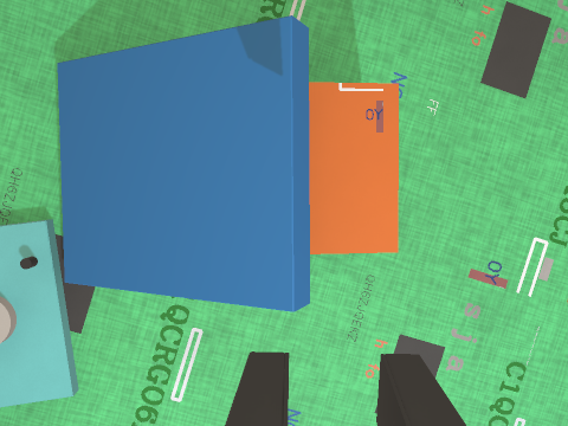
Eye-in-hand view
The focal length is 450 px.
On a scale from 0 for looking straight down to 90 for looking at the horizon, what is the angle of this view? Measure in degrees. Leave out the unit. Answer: 5
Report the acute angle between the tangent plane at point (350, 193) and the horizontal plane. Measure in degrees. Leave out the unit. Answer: 0
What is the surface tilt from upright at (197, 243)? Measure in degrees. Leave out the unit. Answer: 58
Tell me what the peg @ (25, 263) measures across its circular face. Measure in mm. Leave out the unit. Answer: 6
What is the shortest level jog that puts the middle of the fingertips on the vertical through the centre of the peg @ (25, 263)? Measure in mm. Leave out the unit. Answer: 136
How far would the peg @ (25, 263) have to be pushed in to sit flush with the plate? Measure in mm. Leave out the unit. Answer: 7
